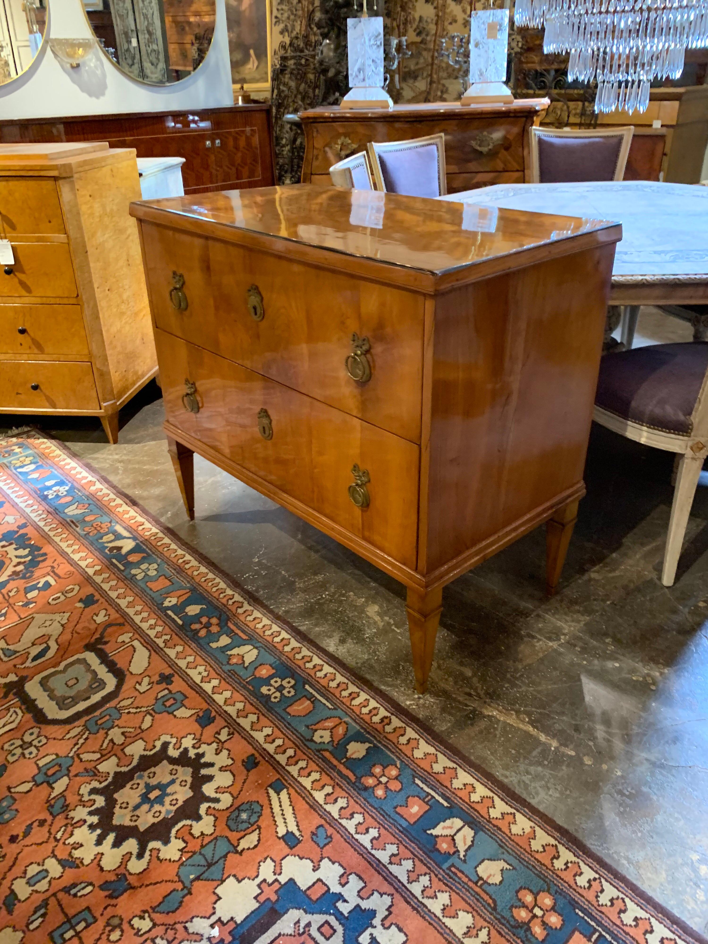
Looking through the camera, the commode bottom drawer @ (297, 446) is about 7.0 feet away.
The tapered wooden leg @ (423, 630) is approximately 0.2 feet in width.
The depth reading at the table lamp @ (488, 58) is 13.5 feet.
